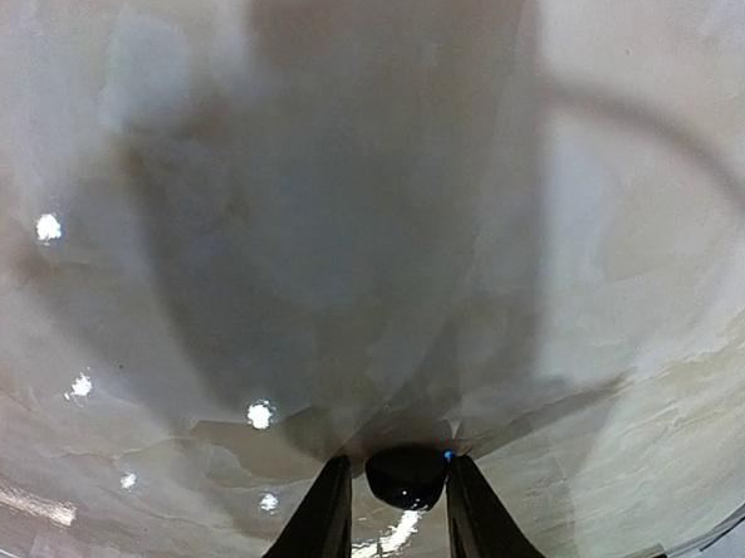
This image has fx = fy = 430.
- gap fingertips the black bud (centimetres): 0.8
